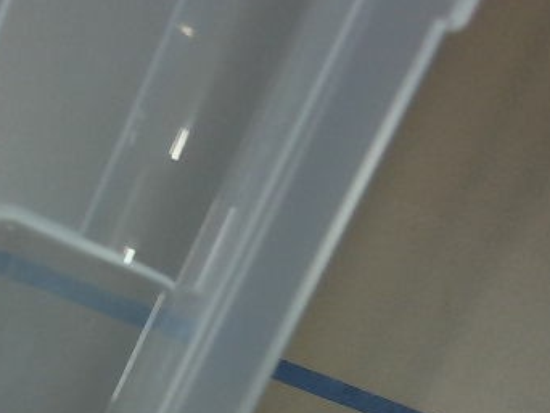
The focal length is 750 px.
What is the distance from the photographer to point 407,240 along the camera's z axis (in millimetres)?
322

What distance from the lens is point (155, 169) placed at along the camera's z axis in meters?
0.30

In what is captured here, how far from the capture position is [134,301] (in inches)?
12.15

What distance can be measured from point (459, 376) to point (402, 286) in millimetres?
51

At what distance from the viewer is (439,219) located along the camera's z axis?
32.3cm

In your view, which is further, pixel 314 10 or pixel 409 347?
pixel 409 347

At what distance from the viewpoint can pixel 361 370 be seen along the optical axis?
1.083ft

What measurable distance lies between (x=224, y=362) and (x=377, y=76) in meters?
0.13

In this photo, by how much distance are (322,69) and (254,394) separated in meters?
0.14

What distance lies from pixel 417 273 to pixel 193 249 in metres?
0.10

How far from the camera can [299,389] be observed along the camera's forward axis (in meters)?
0.33

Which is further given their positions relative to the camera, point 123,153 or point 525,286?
point 525,286

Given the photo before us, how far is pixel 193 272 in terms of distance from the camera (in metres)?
0.31

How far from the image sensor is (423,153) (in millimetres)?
316

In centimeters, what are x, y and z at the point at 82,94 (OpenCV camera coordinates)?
(-7.5, -4.4, 29.0)

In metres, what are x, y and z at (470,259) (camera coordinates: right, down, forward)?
(0.082, 0.023, 0.328)

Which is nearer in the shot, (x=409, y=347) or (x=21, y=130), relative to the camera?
(x=21, y=130)

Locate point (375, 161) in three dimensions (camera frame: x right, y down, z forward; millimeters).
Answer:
(40, -18, 314)

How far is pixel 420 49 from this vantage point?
30.8 cm

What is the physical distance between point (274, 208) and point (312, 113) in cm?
4.1
